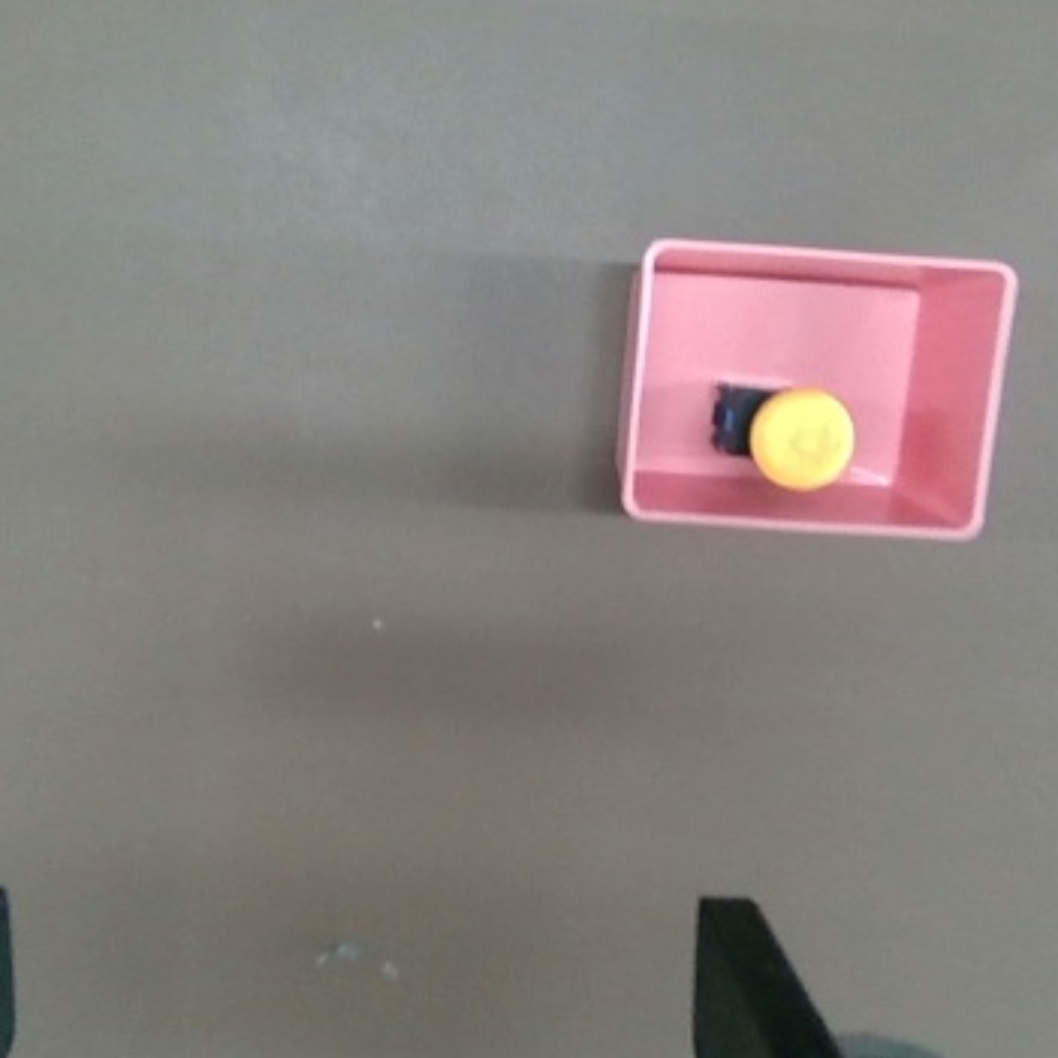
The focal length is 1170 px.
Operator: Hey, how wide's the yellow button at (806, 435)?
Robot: Approximately 39 millimetres
